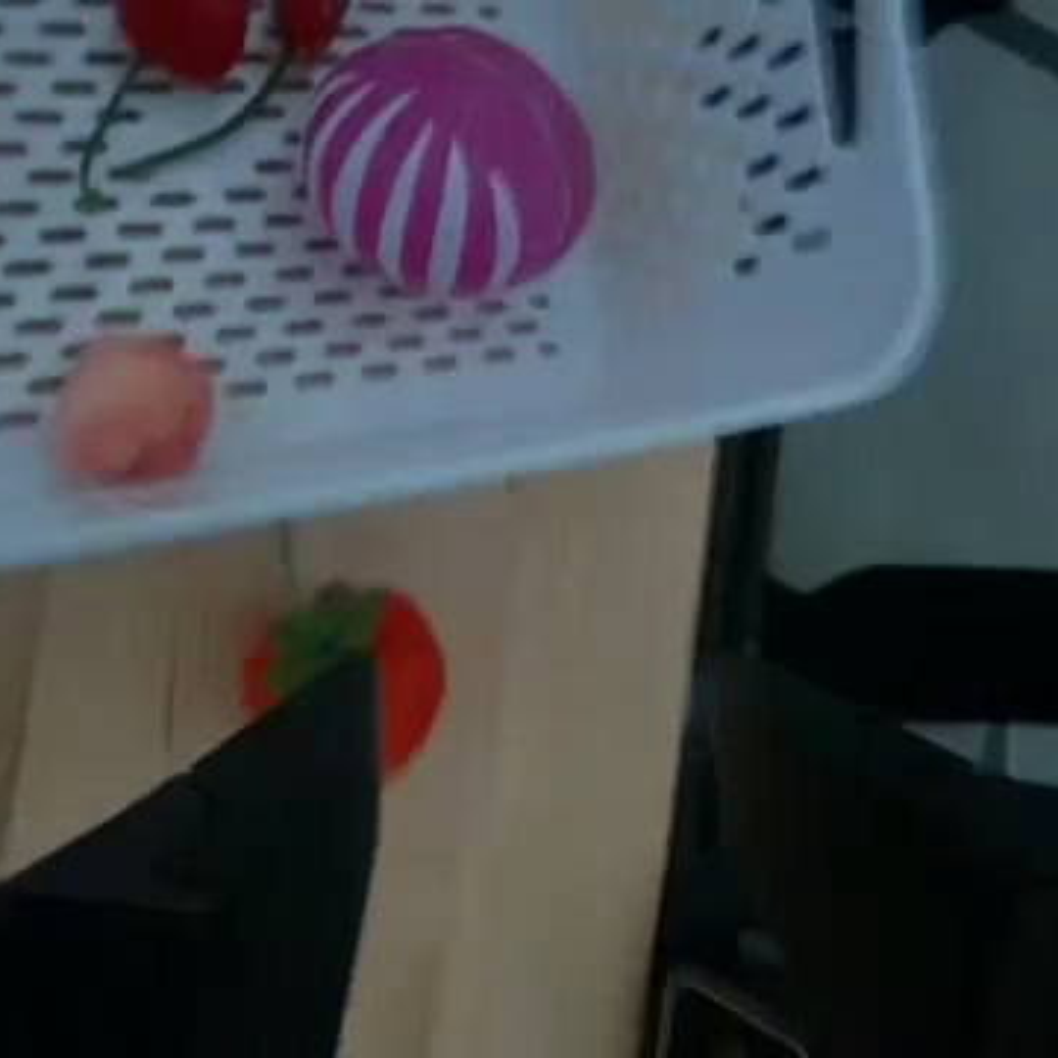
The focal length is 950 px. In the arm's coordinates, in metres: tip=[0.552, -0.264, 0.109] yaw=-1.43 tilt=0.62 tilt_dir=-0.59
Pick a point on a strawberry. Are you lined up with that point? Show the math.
Strawberry: pixel (407, 671)
Where the gripper would land if it went straight down: (310, 672)
Offset right in the picture ≈ 0.008 m
Offset up in the picture ≈ 0.001 m
Picture right, in the arm's axes = (cos(yaw), sin(yaw)) = (cos(-1.43), sin(-1.43)) = (0.140, -0.990)
Picture up, in the arm's axes = (-sin(yaw), cos(yaw)) = (0.990, 0.140)
Move = offset right × picture right + offset up × picture up = 0.008 × (0.140, -0.990) + 0.001 × (0.990, 0.140) = (0.002, -0.008) m
New position = tip + move = (0.552, -0.264) + (0.002, -0.008) = (0.554, -0.272) m
Length of the move = √(0.002² + (-0.008)²) = 0.008 m
Lined up (within 0.02 m)? 0.008 < 0.02, so yes
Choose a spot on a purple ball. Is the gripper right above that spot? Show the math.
Purple ball: pixel (448, 160)
Where the gripper would land if it went straight down: (310, 672)
Offset right in the picture ≈ 0.011 m
Offset up in the picture ≈ 0.091 m
Picture right, in the arm's axes = (cos(yaw), sin(yaw)) = (cos(-1.43), sin(-1.43)) = (0.140, -0.990)
Picture up, in the arm's axes = (-sin(yaw), cos(yaw)) = (0.990, 0.140)
Move = offset right × picture right + offset up × picture up = 0.011 × (0.140, -0.990) + 0.091 × (0.990, 0.140) = (0.092, 0.002) m
New position = tip + move = (0.552, -0.264) + (0.092, 0.002) = (0.644, -0.262) m
Length of the move = √(0.092² + 0.002²) = 0.092 m
Lined up (within 0.02 m)? 0.092 ≥ 0.02, so no
